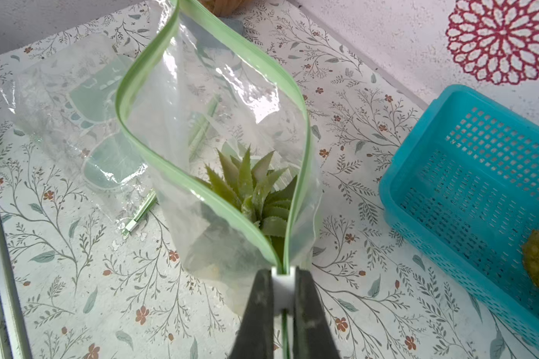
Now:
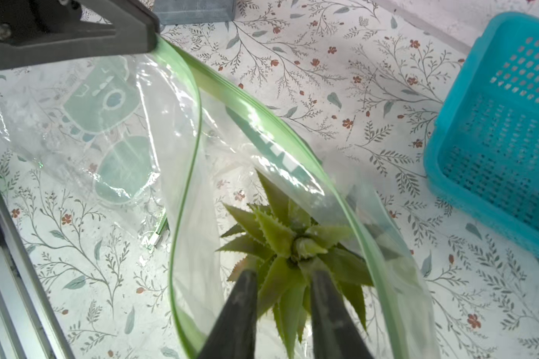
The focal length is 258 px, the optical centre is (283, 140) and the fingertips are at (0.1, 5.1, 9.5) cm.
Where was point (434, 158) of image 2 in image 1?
[387, 186]
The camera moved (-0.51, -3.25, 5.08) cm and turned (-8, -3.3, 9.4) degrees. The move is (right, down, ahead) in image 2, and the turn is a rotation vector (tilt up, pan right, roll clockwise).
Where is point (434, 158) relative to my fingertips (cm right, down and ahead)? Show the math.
Match in image 1: (387, 186)
Lens distortion: small
Corrected for the turn = (387, 186) rotated by (8, 3.3, -9.4) degrees = (407, 131)
Parallax in x = 407 - 434 = -27 px
Pixels from centre = 407 - 283 = 124 px
Depth = (focal length * move right - pixels from centre * move ahead) / parallax = (258 * (-0.51) - 124 * 5.08) / (-27) = (-131.58 - 629.92) / (-27) = -761.5 / (-27) = 28.2 cm
Right of the camera = (x - centre x) * depth / focal length = (434 - 283) * 28.2 / 258 = 16.5 cm
Down from the camera = (y - centre y) * depth / focal length = (158 - 140) * 28.2 / 258 = 2.0 cm
Offset = (right, down, depth) - fingertips = (16.5, 2.0, 28.2) - (0.1, 5.1, 9.5) = (16.4, -3.1, 18.7) cm
If I closed now, would that point be between the fingertips? no
